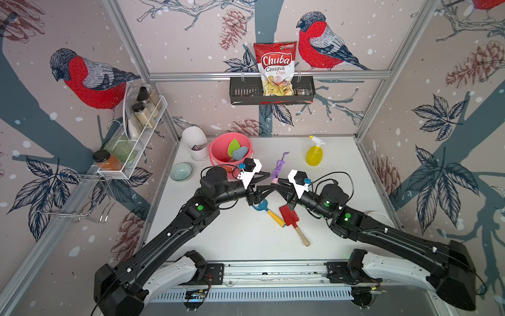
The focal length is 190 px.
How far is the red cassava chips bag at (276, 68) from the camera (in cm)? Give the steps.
Real size ≈ 15.8 cm
Opposite edges: (258, 68), (294, 68)
Apparent size = 294 − 258 = 36 px
Depth = focal length × real size / apparent size = 190 × 15.8 / 36 = 83.4 cm
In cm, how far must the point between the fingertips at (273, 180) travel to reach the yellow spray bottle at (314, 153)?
46.8
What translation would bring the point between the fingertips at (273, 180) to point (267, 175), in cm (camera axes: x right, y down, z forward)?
-1.9, -1.5, 1.7
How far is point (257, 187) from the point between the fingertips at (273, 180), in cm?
8.5
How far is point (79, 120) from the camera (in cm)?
62.4
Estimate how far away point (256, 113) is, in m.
1.167
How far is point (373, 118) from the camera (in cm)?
113.8
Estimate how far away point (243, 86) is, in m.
0.961
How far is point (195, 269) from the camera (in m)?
0.625
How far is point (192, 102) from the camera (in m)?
1.096
